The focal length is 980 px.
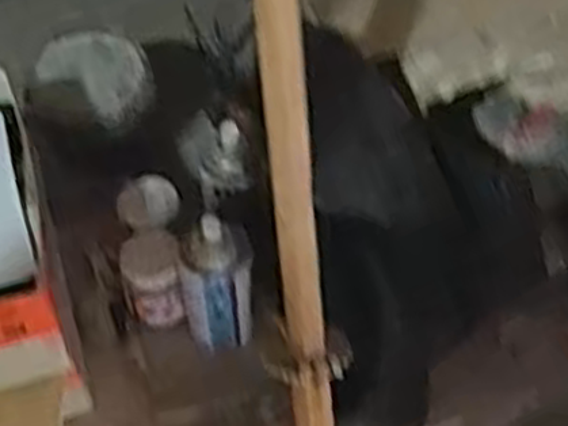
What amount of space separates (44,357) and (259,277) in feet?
0.777

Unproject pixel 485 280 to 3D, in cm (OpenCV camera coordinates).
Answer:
(16.4, 5.5, 79.5)

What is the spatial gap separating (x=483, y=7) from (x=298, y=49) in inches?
10.74

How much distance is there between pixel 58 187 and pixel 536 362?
50.8 cm

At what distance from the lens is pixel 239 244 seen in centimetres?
84.8

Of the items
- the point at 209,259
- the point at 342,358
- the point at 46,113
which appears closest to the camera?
the point at 342,358

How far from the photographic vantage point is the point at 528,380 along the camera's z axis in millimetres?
949

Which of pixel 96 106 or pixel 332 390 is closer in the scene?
pixel 332 390

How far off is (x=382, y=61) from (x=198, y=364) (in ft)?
1.061

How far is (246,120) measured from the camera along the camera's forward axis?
3.368ft

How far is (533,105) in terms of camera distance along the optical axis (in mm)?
828

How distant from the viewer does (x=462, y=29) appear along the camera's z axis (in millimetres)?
862

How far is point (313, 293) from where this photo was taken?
0.727m

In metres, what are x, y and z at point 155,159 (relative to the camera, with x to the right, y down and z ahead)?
(-0.131, -0.054, 0.999)

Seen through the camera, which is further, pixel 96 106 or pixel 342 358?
pixel 96 106

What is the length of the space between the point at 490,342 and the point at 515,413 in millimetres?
85

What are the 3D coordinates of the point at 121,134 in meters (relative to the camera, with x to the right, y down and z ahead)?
(-0.163, -0.078, 0.985)

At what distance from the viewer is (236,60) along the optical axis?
1.011 meters

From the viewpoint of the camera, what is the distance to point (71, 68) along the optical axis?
103.0cm

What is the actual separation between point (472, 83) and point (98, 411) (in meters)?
0.442

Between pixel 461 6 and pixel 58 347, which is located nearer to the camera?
pixel 58 347

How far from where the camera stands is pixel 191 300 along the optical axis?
34.00 inches

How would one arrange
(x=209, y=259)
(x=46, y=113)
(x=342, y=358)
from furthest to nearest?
(x=46, y=113) → (x=209, y=259) → (x=342, y=358)
